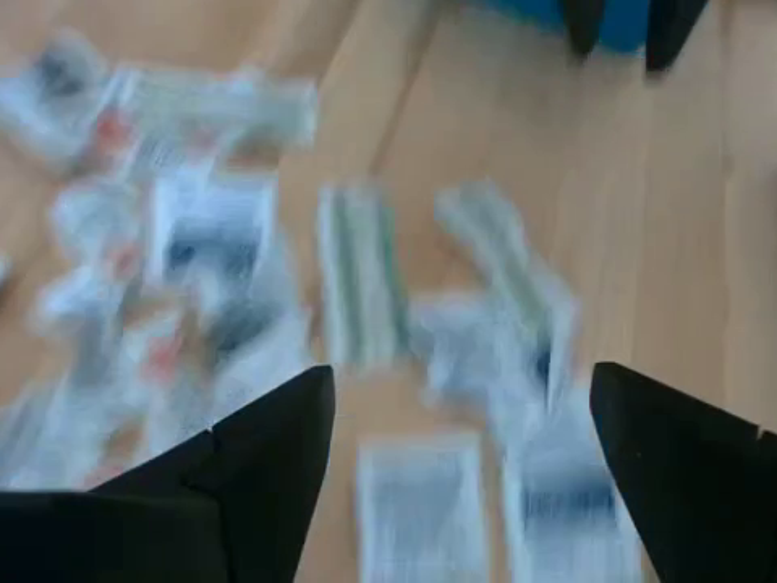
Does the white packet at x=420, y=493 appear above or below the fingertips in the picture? In the picture, the white packet at x=420, y=493 is below the fingertips.
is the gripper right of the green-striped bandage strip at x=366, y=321 yes
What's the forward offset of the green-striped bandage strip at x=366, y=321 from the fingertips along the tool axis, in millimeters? Approx. 113 mm.
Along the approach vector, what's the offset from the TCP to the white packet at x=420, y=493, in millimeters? Looks like 65 mm.
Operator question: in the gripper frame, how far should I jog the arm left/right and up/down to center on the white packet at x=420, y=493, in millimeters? The in-plane displacement from the gripper axis to the white packet at x=420, y=493 amounts to 7 mm to the left and 86 mm down.
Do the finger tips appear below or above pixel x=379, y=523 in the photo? The finger tips appear above pixel x=379, y=523 in the photo.
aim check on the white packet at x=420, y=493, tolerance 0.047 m no
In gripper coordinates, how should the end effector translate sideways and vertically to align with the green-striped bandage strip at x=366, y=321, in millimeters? Shift 30 mm to the left and 36 mm down.
